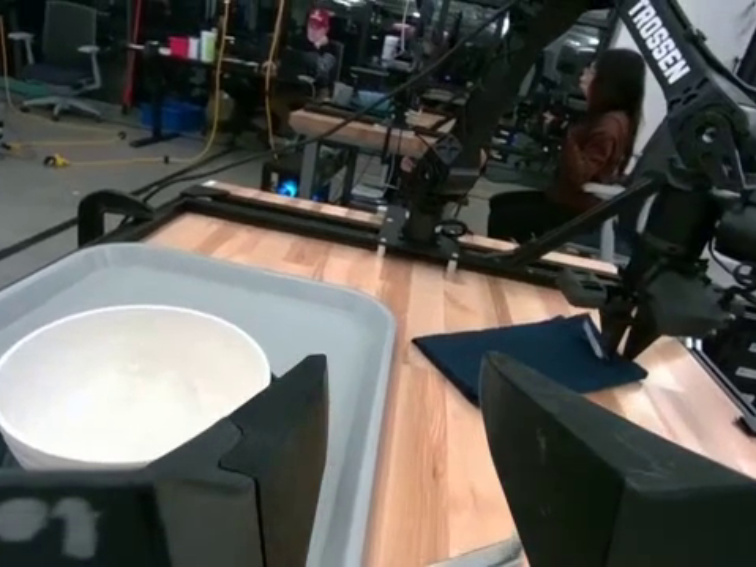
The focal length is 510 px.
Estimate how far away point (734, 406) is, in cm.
54.0
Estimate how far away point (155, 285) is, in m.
0.557
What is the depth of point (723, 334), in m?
0.749
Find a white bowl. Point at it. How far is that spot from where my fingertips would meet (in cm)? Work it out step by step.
Where the fingertips would meet: at (410, 377), depth ~ 11.0 cm
White bowl: at (119, 379), depth ~ 34.5 cm
Ahead = object depth - fingertip depth = 34.5 - 11.0 = 23.5 cm
Right of the fingertips ~ -17.6 cm
Down from the fingertips ~ 4.3 cm
Total distance = sqrt(ahead**2 + right**2 + down**2) = sqrt(23.5**2 + (-17.6)**2 + 4.3**2) = 29.7 cm
